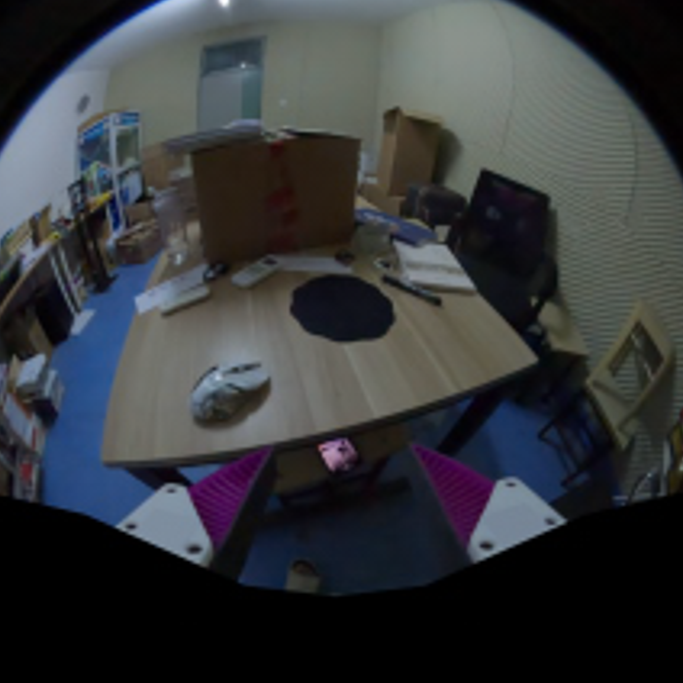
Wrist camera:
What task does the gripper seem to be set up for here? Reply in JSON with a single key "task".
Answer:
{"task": "picking up the computer mouse and moving it on the table, possibly onto the dark mat"}
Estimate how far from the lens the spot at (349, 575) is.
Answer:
709mm.
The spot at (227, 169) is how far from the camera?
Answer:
504mm.
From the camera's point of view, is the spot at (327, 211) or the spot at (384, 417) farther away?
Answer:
The spot at (327, 211).
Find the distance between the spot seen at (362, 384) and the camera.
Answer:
416mm.
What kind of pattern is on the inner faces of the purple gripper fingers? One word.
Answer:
Ridged
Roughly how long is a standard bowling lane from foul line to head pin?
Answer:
A standard bowling lane is about 18.3 metres (60 feet) from the foul line to the head pin.
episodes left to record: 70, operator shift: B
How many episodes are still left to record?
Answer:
There are 70 episodes left to record.
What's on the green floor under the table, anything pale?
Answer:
The floor is actually blue, and there is a pale object on it near the bottom of the view.
